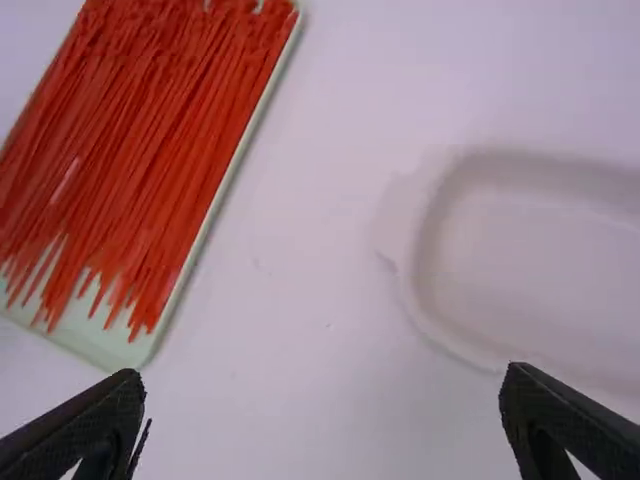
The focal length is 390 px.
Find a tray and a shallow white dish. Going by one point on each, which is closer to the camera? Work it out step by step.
Tray: pixel (101, 345), depth ≈ 32.2 cm
Shallow white dish: pixel (540, 270), depth ≈ 26.4 cm
Compare the depths: 26.4 < 32.2
Closer: shallow white dish
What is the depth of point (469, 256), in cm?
27.7
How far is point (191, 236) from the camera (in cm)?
32.5
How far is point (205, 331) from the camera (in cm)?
30.7
